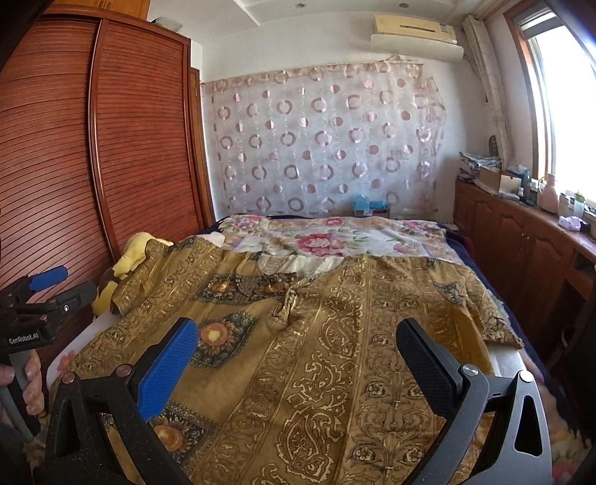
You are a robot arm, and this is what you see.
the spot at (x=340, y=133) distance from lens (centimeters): 194.7
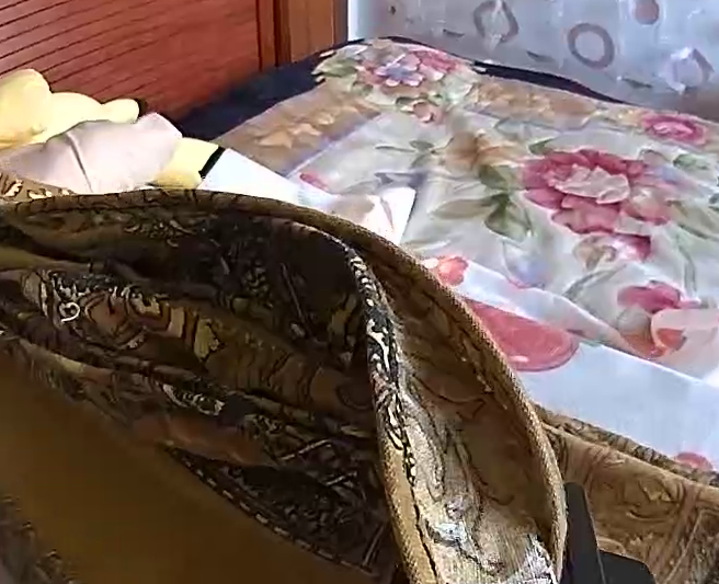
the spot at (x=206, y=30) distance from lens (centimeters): 123.7
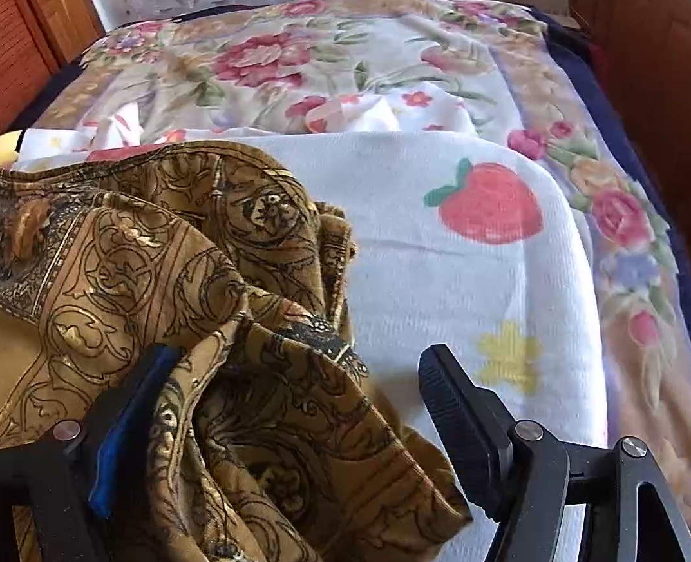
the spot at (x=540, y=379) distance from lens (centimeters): 20.3
